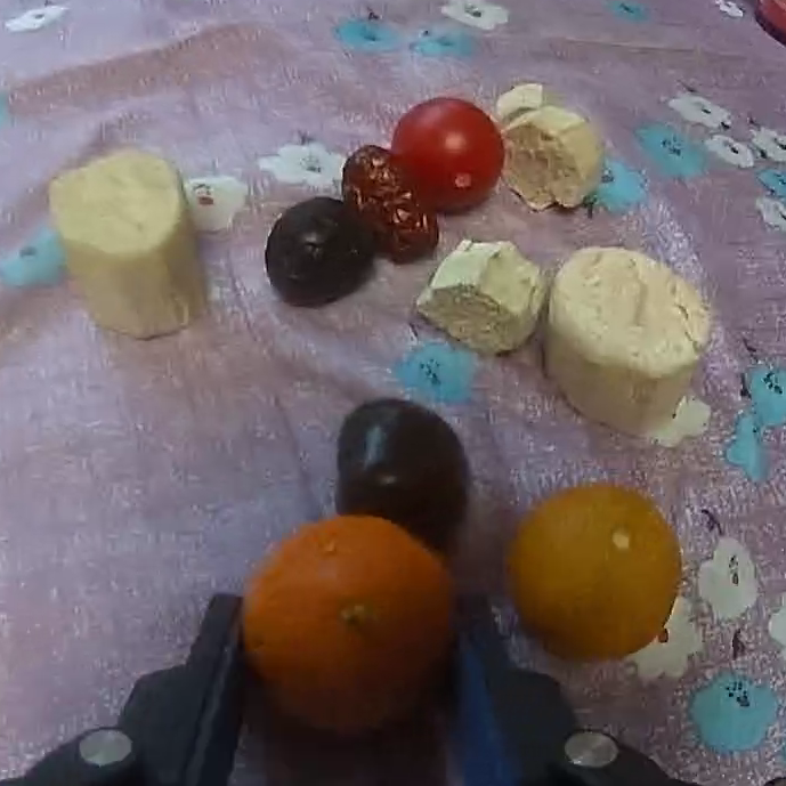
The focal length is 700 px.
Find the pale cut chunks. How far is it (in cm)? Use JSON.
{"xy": [626, 339], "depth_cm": 13.3}
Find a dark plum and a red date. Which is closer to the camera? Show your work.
Dark plum: at (402, 470), depth ≈ 12.3 cm
Red date: at (387, 204), depth ≈ 15.9 cm
Compare the depths: 12.3 < 15.9
Answer: dark plum
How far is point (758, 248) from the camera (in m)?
0.19
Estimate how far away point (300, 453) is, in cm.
14.4
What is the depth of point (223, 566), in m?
0.13
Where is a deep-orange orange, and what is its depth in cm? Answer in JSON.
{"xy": [350, 635], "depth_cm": 10.2}
